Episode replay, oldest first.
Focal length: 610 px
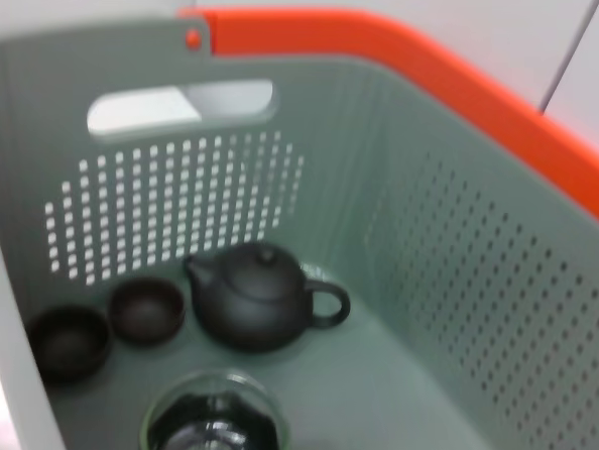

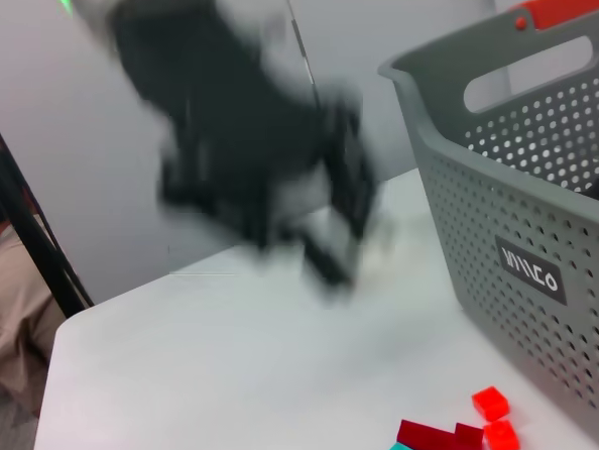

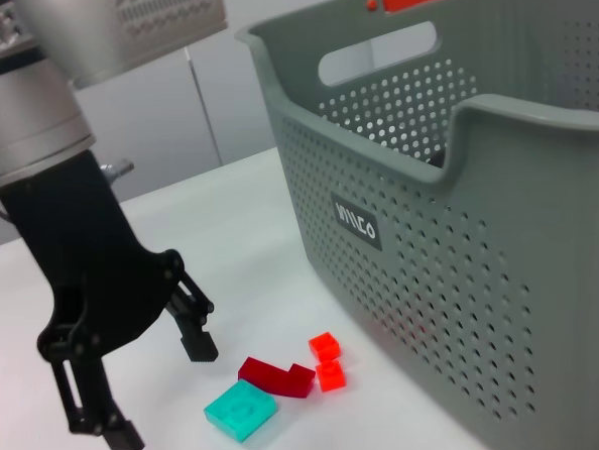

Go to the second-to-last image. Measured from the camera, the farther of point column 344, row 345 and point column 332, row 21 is point column 332, row 21.
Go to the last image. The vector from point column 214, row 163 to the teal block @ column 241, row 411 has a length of fifty-two centimetres.
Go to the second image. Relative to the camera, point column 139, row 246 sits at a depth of eighty-two centimetres.
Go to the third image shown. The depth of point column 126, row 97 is seventy-seven centimetres.
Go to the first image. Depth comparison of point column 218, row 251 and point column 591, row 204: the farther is point column 218, row 251.
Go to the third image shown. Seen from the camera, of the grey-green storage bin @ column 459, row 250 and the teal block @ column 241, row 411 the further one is the teal block.
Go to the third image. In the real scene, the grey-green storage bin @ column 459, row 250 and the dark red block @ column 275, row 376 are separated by eighteen centimetres, point to point.
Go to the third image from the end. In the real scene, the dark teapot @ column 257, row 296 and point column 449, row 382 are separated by fourteen centimetres, point to point.
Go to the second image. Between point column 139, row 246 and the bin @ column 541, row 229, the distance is sixty-three centimetres.
